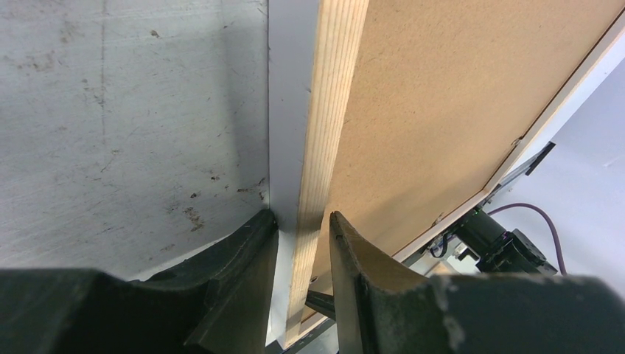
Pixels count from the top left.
Test item: indicate whether the plain brown backing board near x=467, y=63 is located left or right of the gripper.
Answer:
I'm going with right.
Is the gripper going to be short of the plain brown backing board near x=467, y=63 even after moving 3 cm in the direction it points?
Answer:
yes
